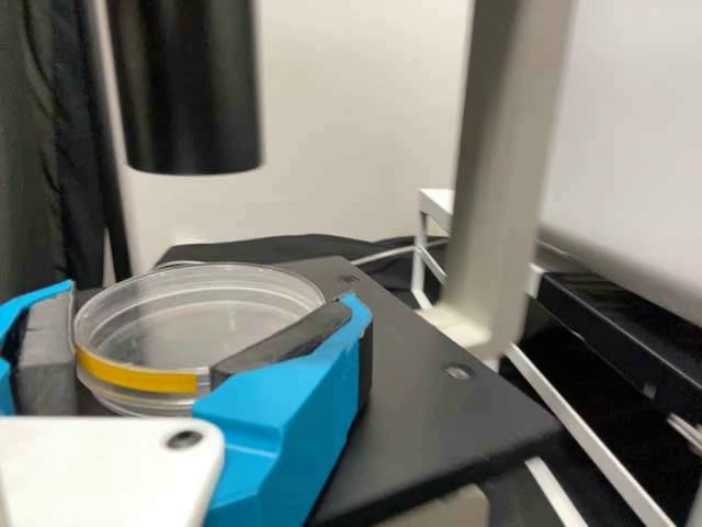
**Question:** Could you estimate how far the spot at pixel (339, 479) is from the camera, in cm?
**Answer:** 13.9 cm from the camera.

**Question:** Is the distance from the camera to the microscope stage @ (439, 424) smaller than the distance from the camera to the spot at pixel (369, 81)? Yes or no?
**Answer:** Yes

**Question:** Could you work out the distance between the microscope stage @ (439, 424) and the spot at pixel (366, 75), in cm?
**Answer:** About 82.8 cm apart.

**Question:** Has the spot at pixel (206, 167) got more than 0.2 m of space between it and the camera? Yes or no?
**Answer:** No

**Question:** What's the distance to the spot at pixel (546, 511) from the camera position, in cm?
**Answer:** About 36.9 cm.

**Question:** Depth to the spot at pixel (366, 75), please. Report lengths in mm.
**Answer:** About 895 mm.

